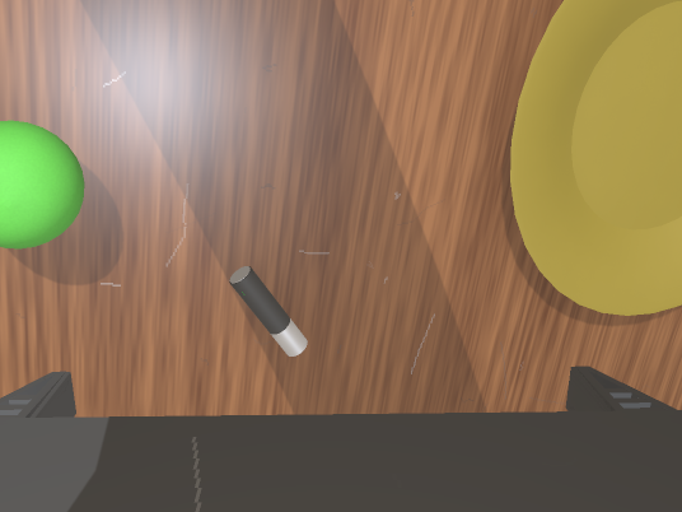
If I'm looking through this camera, how far away is point <372, 381>?
1. 29 cm 2. 49 cm 3. 81 cm 4. 134 cm
1

Give me the depth of the battery at <269, 311>.
1. 25 cm 2. 12 cm 3. 3 cm 4. 6 cm
1

Which one is deeper in the image, the ball at <13, 185> or the plate at <634, 131>?
1. the ball 2. the plate
2

What distance is there between the battery at <269, 311> and the ball at <13, 185>?
1. 20 cm 2. 11 cm 3. 71 cm 4. 38 cm
2

Give an estimate of the distance between the plate at <634, 131> and point <219, 220>.
1. 66 cm 2. 10 cm 3. 19 cm 4. 36 cm
3

How far does the camera sit from point <219, 220>?
1. 103 cm 2. 24 cm 3. 212 cm 4. 50 cm
2

